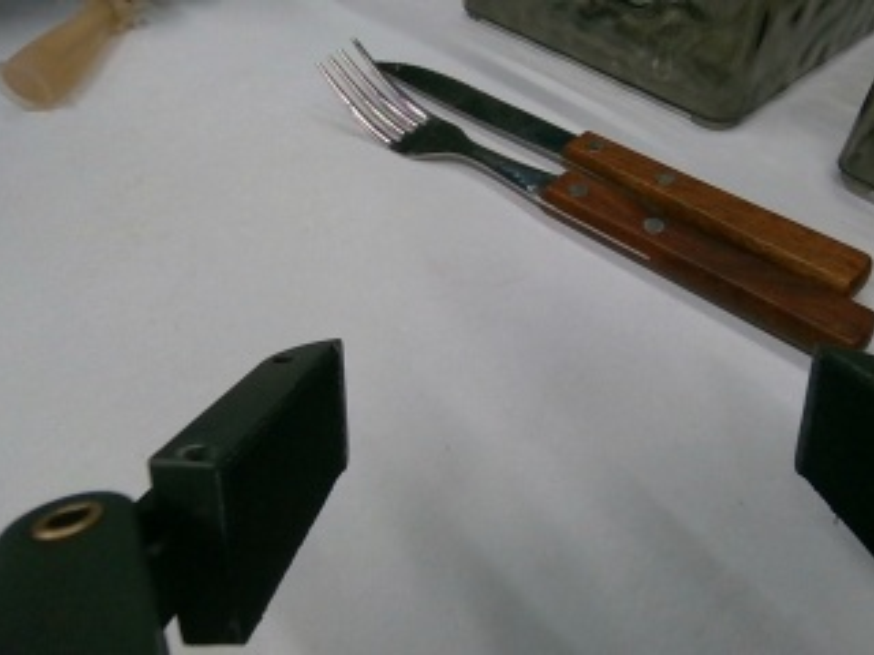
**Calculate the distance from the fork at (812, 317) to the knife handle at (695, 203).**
4.7 centimeters

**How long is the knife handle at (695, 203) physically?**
9.5 centimeters

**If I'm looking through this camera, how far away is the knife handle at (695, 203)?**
17.0 centimeters

